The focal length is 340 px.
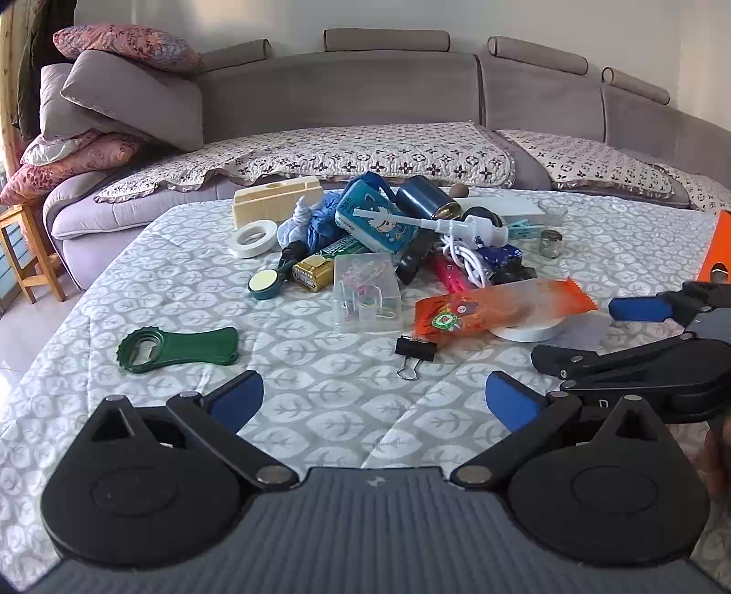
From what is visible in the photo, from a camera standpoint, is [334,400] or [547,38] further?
[547,38]

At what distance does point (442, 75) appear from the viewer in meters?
1.300

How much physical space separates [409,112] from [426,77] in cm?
18.8

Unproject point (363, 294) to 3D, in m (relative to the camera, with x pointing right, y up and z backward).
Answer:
(-0.008, -0.001, -0.233)

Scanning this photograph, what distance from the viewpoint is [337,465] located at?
153 millimetres

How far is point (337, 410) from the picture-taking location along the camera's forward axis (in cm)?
18.1

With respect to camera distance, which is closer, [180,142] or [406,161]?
[406,161]

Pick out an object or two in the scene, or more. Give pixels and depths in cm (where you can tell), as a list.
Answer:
- black binder clip [414,350]: 21.0 cm
- green bottle opener [178,347]: 21.5 cm
- leaf-patterned table cover [320,402]: 18.5 cm
- wooden stool [35,241]
- orange snack packet [498,306]: 21.5 cm
- grey sofa [389,92]: 133.1 cm

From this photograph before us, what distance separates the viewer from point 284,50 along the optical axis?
1.263 m

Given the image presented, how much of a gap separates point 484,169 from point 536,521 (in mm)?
890

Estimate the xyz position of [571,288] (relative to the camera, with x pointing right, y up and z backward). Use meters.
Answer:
(0.136, 0.003, -0.210)

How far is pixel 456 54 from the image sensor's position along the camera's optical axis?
1.265 m

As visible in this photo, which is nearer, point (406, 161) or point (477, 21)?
point (406, 161)

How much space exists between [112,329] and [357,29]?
61.42 inches

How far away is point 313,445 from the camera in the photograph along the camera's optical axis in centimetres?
16.2

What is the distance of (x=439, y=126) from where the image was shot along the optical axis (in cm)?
121.7

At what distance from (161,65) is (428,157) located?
1.103m

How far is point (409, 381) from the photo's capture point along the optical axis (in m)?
0.198
